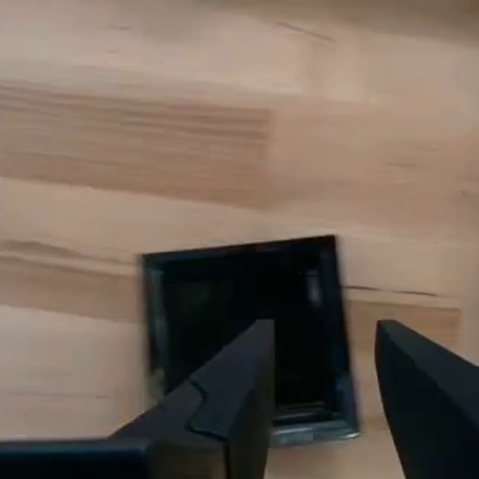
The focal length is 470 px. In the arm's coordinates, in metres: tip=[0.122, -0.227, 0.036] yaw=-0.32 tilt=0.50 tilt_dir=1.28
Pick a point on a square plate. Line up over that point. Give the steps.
Square plate: at (206, 309)
Going straight down, the gripper lands at: (323, 333)
Gap right in the picture ≈ -0.037 m
Gap up in the picture ≈ 0.008 m
Picture right, in the arm's axes = (cos(yaw), sin(yaw)) = (cos(-0.32), sin(-0.32)) = (0.949, -0.315)
Picture up, in the arm's axes = (-sin(yaw), cos(yaw)) = (0.315, 0.949)
Move = gap right · picture right + gap up · picture up = -0.037 · (0.949, -0.315) + 0.008 · (0.315, 0.949) = (-0.033, 0.019) m
Goal = tip + move = (0.122, -0.227) + (-0.033, 0.019) = (0.089, -0.208) m
Length of the move = √((-0.033)² + 0.019²) = 0.038 m
Lined up already (within 0.02 m)? 0.038 ≥ 0.02, so no
